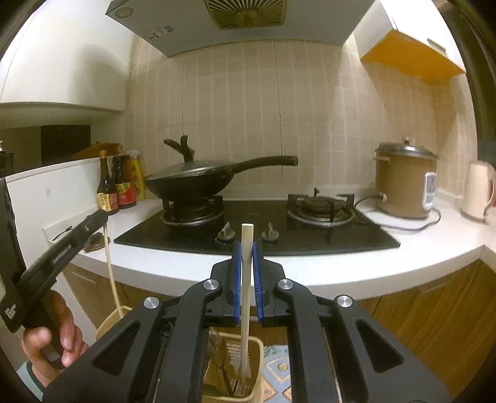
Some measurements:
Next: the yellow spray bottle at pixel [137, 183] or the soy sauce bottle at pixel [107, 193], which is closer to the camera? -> soy sauce bottle
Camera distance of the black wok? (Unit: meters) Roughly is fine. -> 0.48
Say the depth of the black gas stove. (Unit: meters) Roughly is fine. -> 0.50
